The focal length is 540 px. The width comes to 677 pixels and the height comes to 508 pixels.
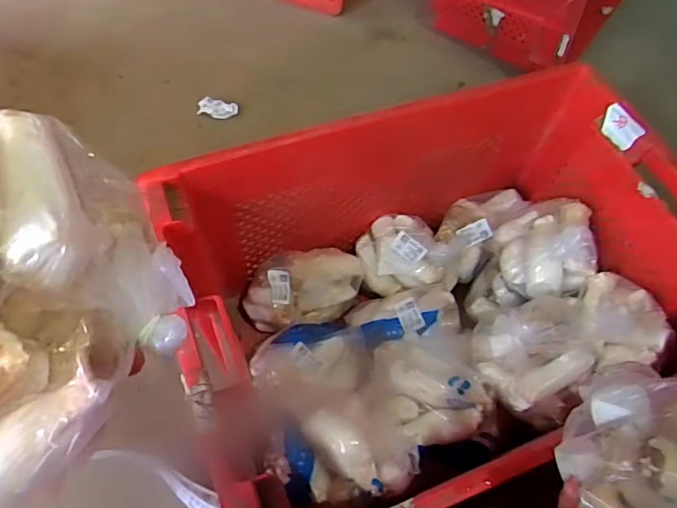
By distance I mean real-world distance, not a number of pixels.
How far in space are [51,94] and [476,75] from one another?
32.55 inches

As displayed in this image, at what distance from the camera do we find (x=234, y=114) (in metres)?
1.042

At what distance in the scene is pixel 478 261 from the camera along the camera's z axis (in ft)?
2.822

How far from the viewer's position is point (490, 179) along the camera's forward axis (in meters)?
0.872

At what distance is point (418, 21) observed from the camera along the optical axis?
4.018 ft

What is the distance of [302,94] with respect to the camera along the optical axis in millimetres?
1064

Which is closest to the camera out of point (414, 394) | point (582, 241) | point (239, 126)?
point (414, 394)

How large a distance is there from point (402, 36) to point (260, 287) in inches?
28.96

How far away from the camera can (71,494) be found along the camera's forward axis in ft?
2.208

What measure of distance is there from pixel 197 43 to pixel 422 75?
0.521 meters

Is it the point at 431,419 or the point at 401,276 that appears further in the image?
the point at 401,276

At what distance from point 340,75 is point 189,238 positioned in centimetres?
71.3

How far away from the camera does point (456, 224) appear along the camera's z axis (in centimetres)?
82.6

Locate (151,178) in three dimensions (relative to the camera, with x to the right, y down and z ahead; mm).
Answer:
(-202, -81, 579)

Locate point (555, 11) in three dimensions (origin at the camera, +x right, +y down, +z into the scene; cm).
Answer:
(41.0, -45.9, 101.7)

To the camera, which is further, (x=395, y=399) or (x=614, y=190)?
(x=614, y=190)

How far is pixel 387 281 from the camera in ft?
2.673

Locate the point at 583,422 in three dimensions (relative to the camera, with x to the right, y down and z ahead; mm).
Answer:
(177, 122, 387)

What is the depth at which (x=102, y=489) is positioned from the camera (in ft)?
2.222

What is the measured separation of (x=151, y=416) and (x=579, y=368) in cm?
57.1

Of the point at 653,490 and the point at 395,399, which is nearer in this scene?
the point at 653,490

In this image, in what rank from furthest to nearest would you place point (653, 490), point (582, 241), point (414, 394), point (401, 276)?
point (401, 276) → point (582, 241) → point (414, 394) → point (653, 490)

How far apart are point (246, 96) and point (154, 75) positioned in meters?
0.206
